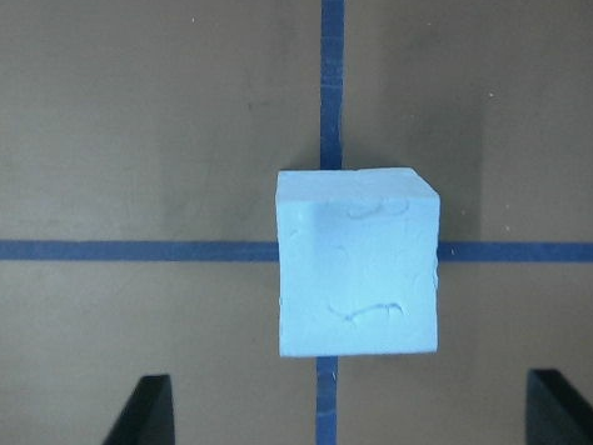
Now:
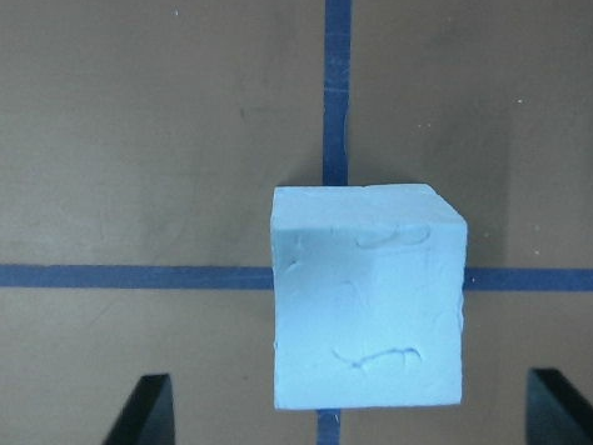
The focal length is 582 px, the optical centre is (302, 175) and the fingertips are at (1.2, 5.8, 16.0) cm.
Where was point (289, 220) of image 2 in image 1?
[291, 197]
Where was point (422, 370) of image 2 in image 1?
[403, 322]
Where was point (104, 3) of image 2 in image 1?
[129, 11]
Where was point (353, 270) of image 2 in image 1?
[345, 238]
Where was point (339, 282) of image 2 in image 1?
[333, 248]
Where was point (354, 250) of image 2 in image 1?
[346, 220]
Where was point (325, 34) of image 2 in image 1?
[322, 38]
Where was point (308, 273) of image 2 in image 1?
[307, 240]
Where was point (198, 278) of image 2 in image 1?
[212, 251]
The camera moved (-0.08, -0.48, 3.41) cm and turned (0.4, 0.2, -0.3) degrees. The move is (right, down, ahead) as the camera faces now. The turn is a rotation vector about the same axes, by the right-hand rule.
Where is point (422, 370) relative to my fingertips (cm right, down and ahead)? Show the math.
Same point in image 1: (403, 322)
Lens distortion: small
Without the rotation = (403, 322) rotated by (-0.4, -0.2, 0.3) degrees = (400, 327)
Disparity in y = 327 - 370 = -43 px
Pixels from centre = 327 - 175 = 152 px
Depth = (focal length * move down - pixels from centre * move ahead) / disparity = (582 * (-0.48) - 152 * 3.41) / (-43) = (-279.36 - 518.32) / (-43) = -797.68 / (-43) = 18.6 cm
Right of the camera = (x - centre x) * depth / focal length = (422 - 302) * 18.6 / 582 = 3.8 cm
Down from the camera = (y - centre y) * depth / focal length = (370 - 175) * 18.6 / 582 = 6.2 cm
Offset = (right, down, depth) - fingertips = (3.8, 6.2, 18.6) - (1.2, 5.8, 16.0) = (2.6, 0.4, 2.6) cm
Between the fingers? no
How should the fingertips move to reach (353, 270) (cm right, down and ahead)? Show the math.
Same point in image 1: (345, 238)
Lens distortion: small
Without the rotation = (345, 238) rotated by (-0.4, -0.2, 0.3) degrees = (343, 242)
Disparity in y = 242 - 270 = -28 px
Pixels from centre = 242 - 175 = 67 px
Depth = (focal length * move down - pixels from centre * move ahead) / disparity = (582 * (-0.48) - 67 * 3.41) / (-28) = (-279.36 - 228.47) / (-28) = -507.83 / (-28) = 18.1 cm
Right of the camera = (x - centre x) * depth / focal length = (353 - 302) * 18.1 / 582 = 1.6 cm
Down from the camera = (y - centre y) * depth / focal length = (270 - 175) * 18.1 / 582 = 3.0 cm
Offset = (right, down, depth) - fingertips = (1.6, 3.0, 18.1) - (1.2, 5.8, 16.0) = (0.4, -2.8, 2.1) cm
Between the fingers? no
